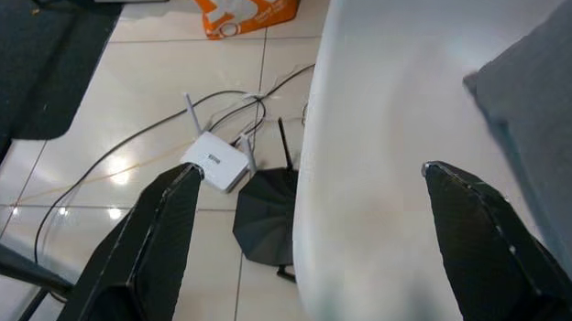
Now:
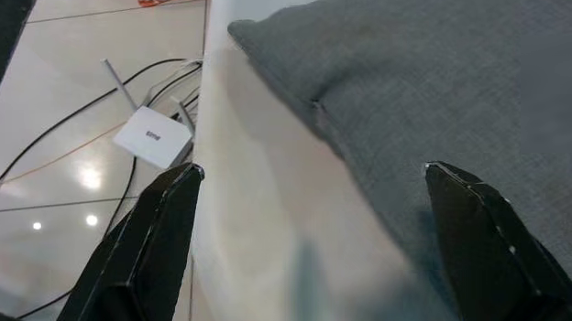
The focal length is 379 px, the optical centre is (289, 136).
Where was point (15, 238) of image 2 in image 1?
[93, 232]
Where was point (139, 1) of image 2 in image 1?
[207, 34]
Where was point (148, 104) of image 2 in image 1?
[210, 129]
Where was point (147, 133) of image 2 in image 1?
[209, 155]
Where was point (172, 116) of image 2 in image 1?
[231, 143]
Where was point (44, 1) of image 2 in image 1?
[123, 24]
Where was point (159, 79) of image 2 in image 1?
[220, 107]
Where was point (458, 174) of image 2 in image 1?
on the gripper
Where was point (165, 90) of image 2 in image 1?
[225, 119]
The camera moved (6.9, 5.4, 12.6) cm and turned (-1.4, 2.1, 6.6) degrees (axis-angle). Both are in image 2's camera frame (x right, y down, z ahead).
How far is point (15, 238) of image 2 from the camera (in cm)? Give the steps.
In image 1: (93, 232)
Lens distortion: small
Without the rotation = (93, 232) rotated by (1.4, -2.1, -6.6) degrees = (89, 247)
Parallax in x = 89 - 15 = 74 px
Pixels from centre = 89 - 289 = -200 px
Depth = (focal length * move right - pixels from centre * move ahead) / parallax = (379 * 6.9 - (-200) * 12.6) / 74 = (2615.1 - (-2520)) / 74 = 5135.1 / 74 = 69.4 cm
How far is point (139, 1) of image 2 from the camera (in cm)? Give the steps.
In image 1: (207, 34)
Lens distortion: small
Without the rotation = (207, 34) rotated by (1.4, -2.1, -6.6) degrees = (180, 34)
Parallax in x = 180 - 139 = 41 px
Pixels from centre = 180 - 289 = -109 px
Depth = (focal length * move right - pixels from centre * move ahead) / parallax = (379 * 6.9 - (-109) * 12.6) / 41 = (2615.1 - (-1373.4)) / 41 = 3988.5 / 41 = 97.3 cm
